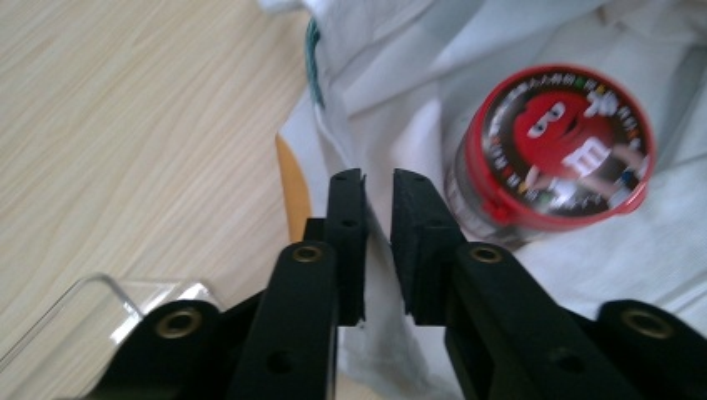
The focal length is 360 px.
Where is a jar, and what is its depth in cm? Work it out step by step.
Pixel: (556, 150)
Edge pixels: (532, 69), (572, 229)
Size in pixels = √((572 - 532)² + (229 - 69)²) = 165 px
Real size ≈ 6.4 cm
Depth = focal length × real size / size in pixels = 360 × 6.4 / 165 = 14.0 cm
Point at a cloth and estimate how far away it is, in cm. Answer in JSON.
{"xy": [417, 85], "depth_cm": 18.8}
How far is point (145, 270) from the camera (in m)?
0.218
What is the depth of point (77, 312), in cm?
21.7
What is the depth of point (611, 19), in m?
0.214
